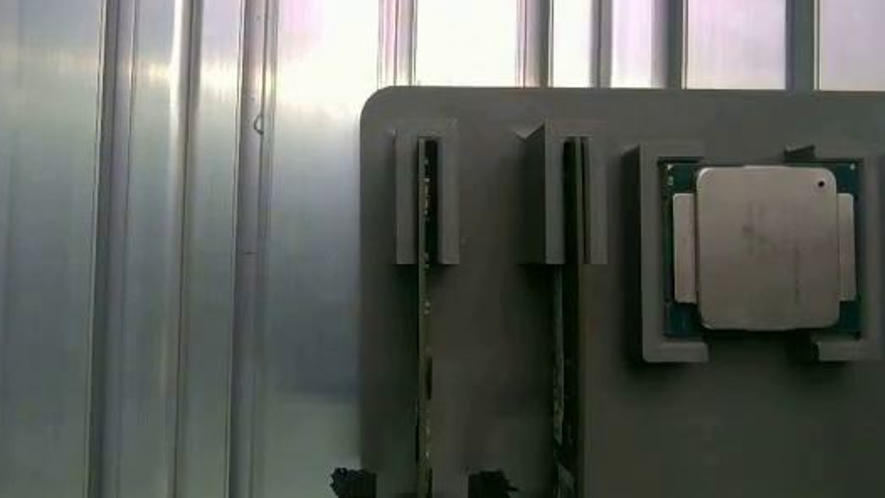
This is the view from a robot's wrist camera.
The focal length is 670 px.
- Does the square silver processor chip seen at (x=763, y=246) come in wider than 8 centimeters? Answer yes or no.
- No.
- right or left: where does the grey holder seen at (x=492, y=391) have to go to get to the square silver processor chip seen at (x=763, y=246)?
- Right.
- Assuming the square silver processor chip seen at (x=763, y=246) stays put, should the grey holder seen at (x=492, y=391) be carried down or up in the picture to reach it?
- Up.
